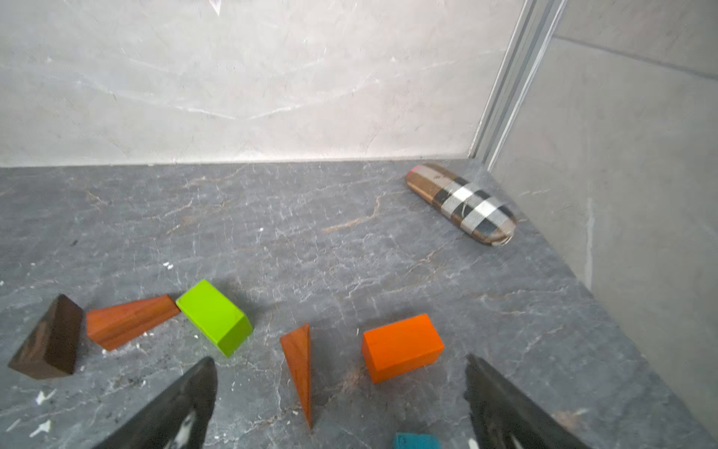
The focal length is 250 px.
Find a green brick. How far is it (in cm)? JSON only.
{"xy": [210, 311], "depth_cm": 21.7}
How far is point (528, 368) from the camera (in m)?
0.220
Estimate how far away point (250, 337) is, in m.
0.232
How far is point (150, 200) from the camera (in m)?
0.374
